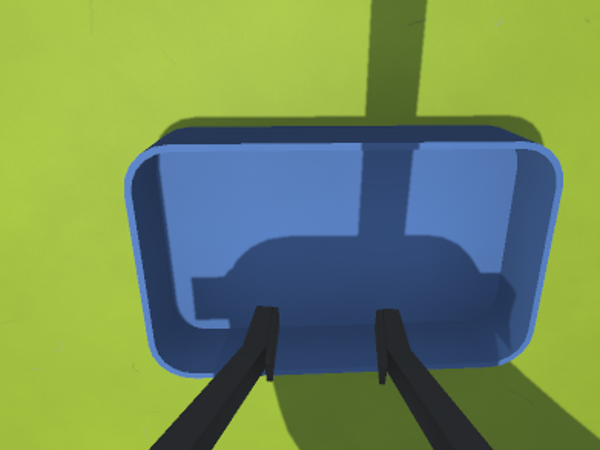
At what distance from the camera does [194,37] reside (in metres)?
0.18

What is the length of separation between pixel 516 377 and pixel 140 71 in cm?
22.6

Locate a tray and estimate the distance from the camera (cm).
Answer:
(341, 241), 20.5 cm

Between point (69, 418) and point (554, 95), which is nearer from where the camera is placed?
point (554, 95)

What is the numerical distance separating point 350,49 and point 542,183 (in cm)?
8.9

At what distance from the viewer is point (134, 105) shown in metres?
0.19

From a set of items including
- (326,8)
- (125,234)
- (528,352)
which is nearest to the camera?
(326,8)

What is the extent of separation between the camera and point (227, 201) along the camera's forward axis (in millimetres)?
198

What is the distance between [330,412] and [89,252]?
141mm

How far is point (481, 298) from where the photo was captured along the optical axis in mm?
217

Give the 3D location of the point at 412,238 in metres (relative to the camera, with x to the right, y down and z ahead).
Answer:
(0.049, 0.006, 0.205)

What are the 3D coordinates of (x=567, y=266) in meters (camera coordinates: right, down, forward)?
(0.125, 0.019, 0.215)

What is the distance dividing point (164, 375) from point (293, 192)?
0.11 m

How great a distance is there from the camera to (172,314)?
0.692ft

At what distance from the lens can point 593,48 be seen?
0.592ft

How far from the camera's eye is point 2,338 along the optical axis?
224 mm

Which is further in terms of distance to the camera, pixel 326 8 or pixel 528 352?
pixel 528 352

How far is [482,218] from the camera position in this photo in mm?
202
